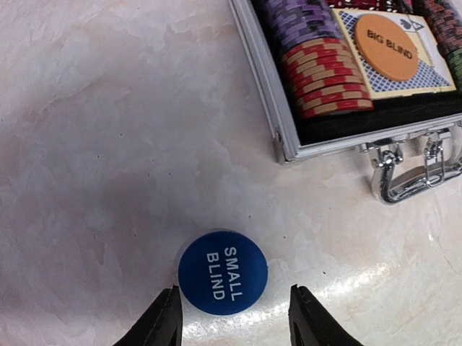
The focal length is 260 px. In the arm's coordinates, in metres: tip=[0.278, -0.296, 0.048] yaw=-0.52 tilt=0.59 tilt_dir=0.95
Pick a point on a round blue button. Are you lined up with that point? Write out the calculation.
Round blue button: pixel (224, 267)
Spot straight below the gripper: (230, 276)
Gap right in the picture ≈ -0.003 m
Gap up in the picture ≈ 0.005 m
Picture right, in the arm's axes = (cos(yaw), sin(yaw)) = (cos(-0.52), sin(-0.52)) = (0.868, -0.497)
Picture up, in the arm's axes = (-sin(yaw), cos(yaw)) = (0.497, 0.868)
Move = gap right × picture right + gap up × picture up = -0.003 × (0.868, -0.497) + 0.005 × (0.497, 0.868) = (0.000, 0.006) m
Target = tip + move = (0.278, -0.296) + (0.000, 0.006) = (0.278, -0.290) m
Distance to move = √(0.000² + 0.006²) = 0.006 m
Lined up (within 0.02 m)? 0.006 < 0.02, so yes
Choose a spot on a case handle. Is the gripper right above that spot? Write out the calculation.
Case handle: pixel (437, 171)
Spot straight below the gripper: (230, 276)
Gap right in the picture ≈ 0.139 m
Gap up in the picture ≈ 0.053 m
Picture right, in the arm's axes = (cos(yaw), sin(yaw)) = (cos(-0.52), sin(-0.52)) = (0.868, -0.497)
Picture up, in the arm's axes = (-sin(yaw), cos(yaw)) = (0.497, 0.868)
Move = gap right × picture right + gap up × picture up = 0.139 × (0.868, -0.497) + 0.053 × (0.497, 0.868) = (0.147, -0.023) m
Target = tip + move = (0.278, -0.296) + (0.147, -0.023) = (0.425, -0.319) m
Distance to move = √(0.147² + (-0.023)²) = 0.149 m
Lined up (within 0.02 m)? 0.149 ≥ 0.02, so no
